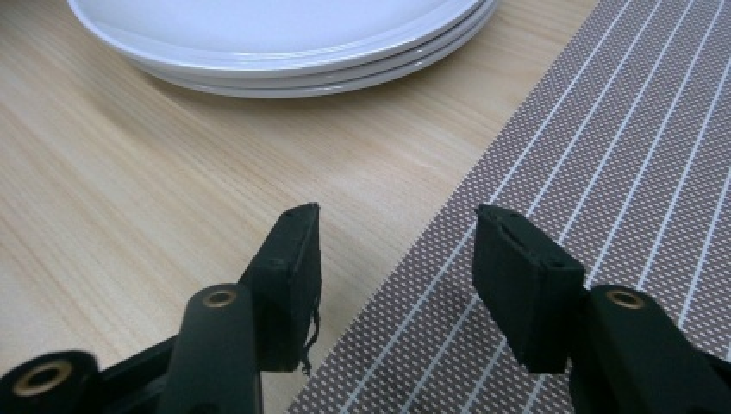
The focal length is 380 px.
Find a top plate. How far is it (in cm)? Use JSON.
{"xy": [235, 38], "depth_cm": 17.8}
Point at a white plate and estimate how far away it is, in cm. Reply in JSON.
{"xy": [333, 76], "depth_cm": 13.5}
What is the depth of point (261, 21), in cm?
18.7
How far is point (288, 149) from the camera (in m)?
0.15
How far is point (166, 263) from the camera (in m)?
0.12
